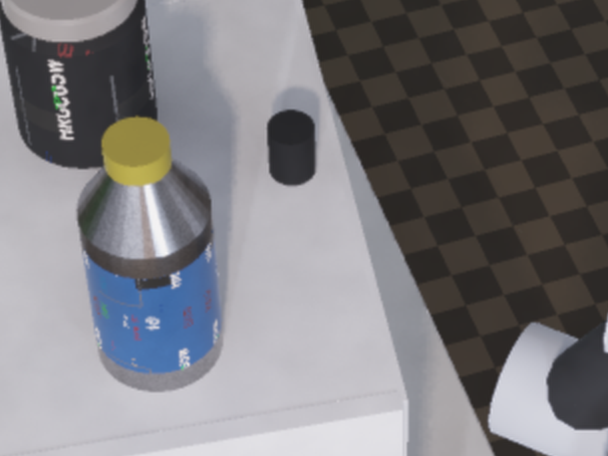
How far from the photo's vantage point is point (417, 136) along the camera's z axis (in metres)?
2.785

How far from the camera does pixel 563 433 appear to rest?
4.089ft

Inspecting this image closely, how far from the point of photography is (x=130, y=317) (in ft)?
3.532

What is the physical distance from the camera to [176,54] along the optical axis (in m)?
1.267
